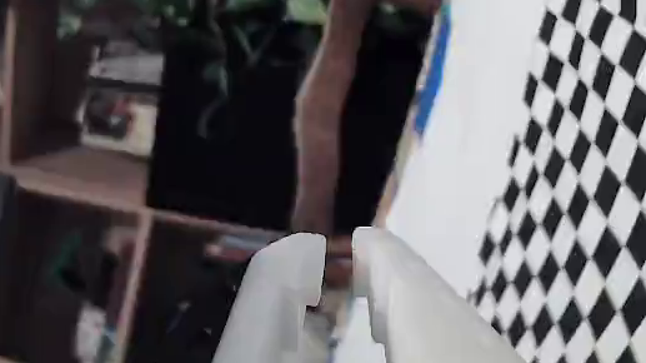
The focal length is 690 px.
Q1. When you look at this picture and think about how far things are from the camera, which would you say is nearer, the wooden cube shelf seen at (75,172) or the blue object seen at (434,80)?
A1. I'd say the blue object.

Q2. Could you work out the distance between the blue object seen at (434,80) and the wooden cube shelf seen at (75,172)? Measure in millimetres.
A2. Around 1135 millimetres, point to point.

